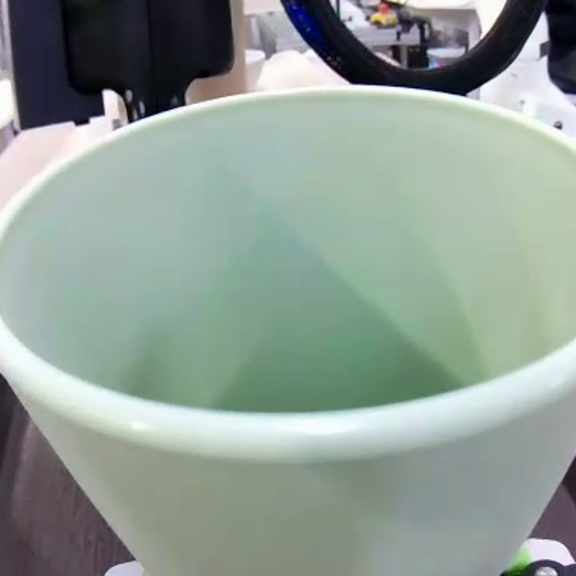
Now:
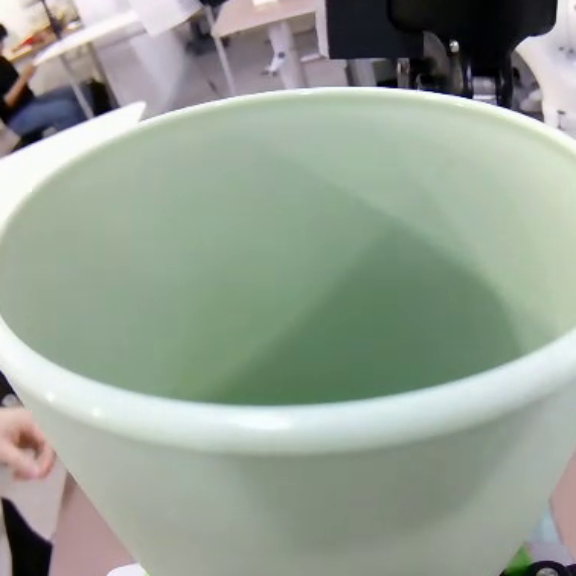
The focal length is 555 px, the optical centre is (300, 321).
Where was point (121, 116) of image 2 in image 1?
hidden
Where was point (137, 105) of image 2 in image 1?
hidden
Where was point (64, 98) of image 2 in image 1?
out of view
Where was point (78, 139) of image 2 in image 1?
out of view
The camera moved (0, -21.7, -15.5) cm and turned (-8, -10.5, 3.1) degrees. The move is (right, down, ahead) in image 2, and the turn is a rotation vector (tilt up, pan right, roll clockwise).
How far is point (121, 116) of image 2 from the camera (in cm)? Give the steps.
Match in image 1: hidden, so can't triangulate
Estimated depth ≈ 144.6 cm
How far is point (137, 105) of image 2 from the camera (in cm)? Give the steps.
Match in image 1: hidden, so can't triangulate
Estimated depth ≈ 148.1 cm
